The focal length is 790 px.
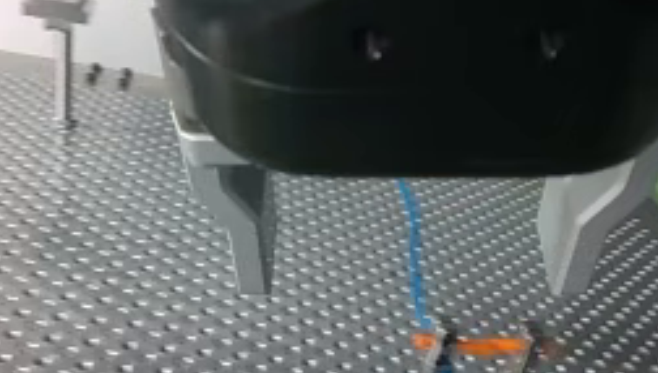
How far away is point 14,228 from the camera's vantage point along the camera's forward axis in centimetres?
52.0

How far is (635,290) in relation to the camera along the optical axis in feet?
1.972

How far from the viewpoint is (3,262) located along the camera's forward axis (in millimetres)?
483

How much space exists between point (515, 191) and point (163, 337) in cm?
40.4

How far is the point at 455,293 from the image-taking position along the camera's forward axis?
21.58 inches

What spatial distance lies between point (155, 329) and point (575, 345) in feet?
0.890

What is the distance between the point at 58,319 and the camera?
44.7 cm

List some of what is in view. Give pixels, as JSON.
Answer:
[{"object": "orange clip", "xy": [476, 343]}, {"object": "blue cable", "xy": [413, 236]}]

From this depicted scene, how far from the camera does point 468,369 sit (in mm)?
469

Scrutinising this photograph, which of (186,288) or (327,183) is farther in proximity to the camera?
(327,183)

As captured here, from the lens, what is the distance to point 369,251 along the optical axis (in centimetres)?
58.0

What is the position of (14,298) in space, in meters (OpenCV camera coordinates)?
(-0.179, 0.064, 0.454)

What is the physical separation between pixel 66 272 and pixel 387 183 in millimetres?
302

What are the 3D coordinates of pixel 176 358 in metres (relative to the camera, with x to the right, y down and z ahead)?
(-0.083, 0.094, 0.430)

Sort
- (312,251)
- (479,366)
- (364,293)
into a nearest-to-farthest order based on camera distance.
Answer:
1. (479,366)
2. (364,293)
3. (312,251)

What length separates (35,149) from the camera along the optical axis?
0.627m

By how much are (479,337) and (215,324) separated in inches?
6.64

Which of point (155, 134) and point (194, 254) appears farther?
point (155, 134)
